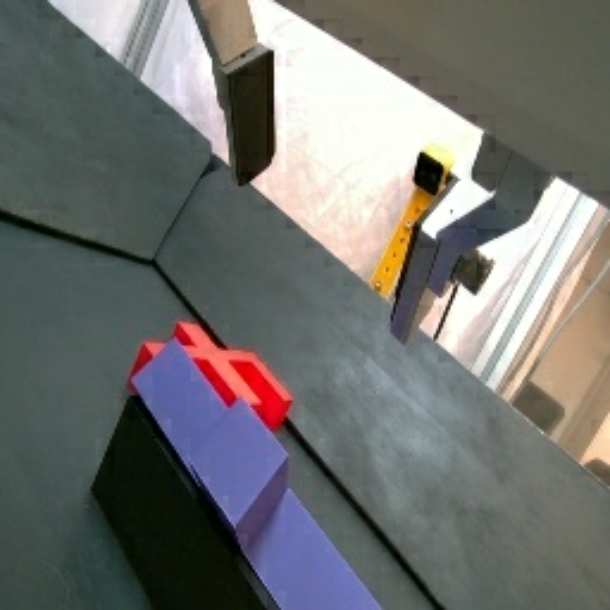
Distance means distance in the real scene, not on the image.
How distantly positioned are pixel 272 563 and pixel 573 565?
13.49 inches

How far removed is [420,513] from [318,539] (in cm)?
24.0

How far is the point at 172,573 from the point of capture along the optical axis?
17.9cm

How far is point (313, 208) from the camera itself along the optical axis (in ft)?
2.018

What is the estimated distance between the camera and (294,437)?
16.28 inches

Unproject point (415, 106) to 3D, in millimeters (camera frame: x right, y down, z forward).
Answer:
(181, -232, 570)

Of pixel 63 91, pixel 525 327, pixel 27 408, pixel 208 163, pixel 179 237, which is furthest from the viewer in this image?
pixel 208 163

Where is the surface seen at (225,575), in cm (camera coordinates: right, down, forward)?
(-3.2, 9.0, 16.5)

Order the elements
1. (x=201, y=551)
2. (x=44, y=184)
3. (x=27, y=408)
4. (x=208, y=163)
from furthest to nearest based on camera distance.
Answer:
(x=208, y=163) → (x=44, y=184) → (x=27, y=408) → (x=201, y=551)

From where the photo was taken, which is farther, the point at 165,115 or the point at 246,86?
the point at 165,115

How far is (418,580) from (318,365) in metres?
0.197

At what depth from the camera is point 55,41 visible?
16.87 inches

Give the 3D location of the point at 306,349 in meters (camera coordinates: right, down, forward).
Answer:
(0.010, 0.039, 0.466)

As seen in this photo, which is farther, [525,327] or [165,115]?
[165,115]

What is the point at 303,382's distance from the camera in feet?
1.452

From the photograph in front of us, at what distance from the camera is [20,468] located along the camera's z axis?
19.2 cm

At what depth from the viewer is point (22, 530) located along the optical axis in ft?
0.561

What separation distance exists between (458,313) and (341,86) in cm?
33.1

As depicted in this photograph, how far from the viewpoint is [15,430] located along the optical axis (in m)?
0.207

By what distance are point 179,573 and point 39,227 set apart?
35.2 cm

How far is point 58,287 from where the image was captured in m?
0.342

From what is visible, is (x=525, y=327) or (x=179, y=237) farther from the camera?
(x=179, y=237)

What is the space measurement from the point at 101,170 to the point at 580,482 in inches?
24.13
